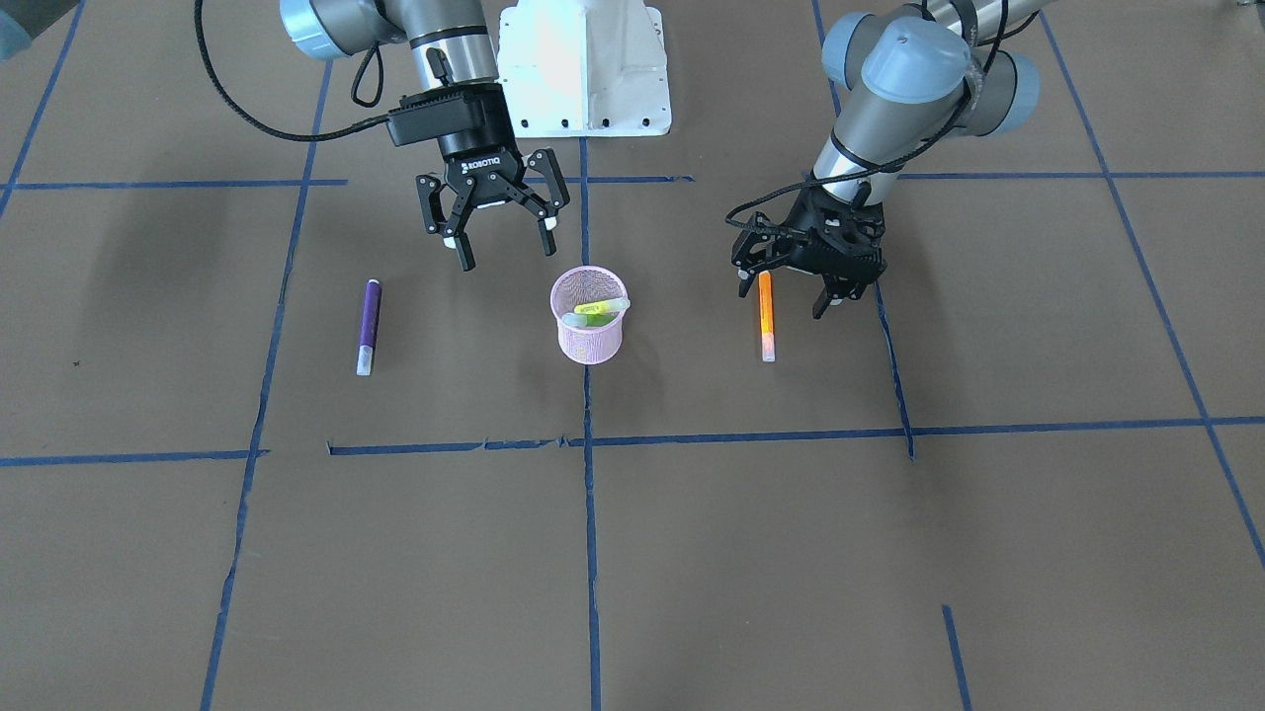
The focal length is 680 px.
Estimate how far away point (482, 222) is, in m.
0.962
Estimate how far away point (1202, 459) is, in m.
0.858
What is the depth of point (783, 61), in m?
1.115
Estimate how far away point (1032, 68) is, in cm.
63.0
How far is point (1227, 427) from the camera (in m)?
0.883
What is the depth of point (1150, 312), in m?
0.947
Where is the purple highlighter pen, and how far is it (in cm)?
(371, 314), 88.1 cm
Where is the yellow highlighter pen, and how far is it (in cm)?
(597, 307), 83.6 cm
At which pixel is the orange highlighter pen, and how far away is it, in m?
(765, 278), 0.930 m
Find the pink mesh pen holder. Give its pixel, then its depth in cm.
(576, 286), 86.0 cm
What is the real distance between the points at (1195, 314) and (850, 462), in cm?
55.6
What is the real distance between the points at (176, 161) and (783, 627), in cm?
102.8
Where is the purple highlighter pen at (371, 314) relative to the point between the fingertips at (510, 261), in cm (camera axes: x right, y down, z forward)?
-20.9, 4.5, 16.1
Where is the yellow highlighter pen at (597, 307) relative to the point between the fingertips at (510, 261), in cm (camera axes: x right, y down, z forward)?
8.5, 4.0, 11.7
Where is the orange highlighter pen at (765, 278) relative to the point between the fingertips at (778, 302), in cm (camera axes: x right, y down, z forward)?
1.0, -4.4, 13.2
